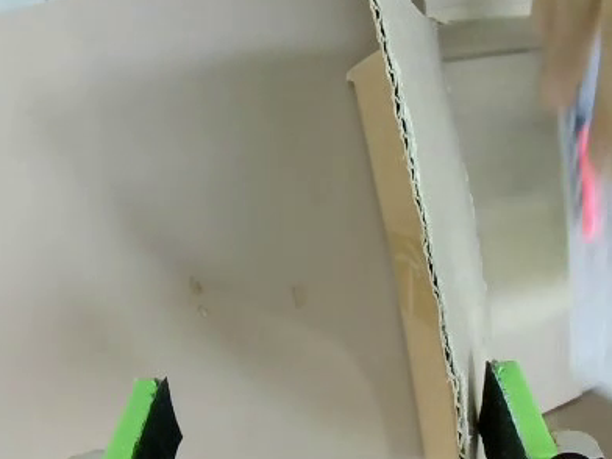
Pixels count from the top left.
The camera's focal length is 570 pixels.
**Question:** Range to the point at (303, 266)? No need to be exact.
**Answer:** 32 cm

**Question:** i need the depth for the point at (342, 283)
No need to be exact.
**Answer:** 32 cm

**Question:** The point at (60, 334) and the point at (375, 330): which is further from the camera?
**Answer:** the point at (375, 330)

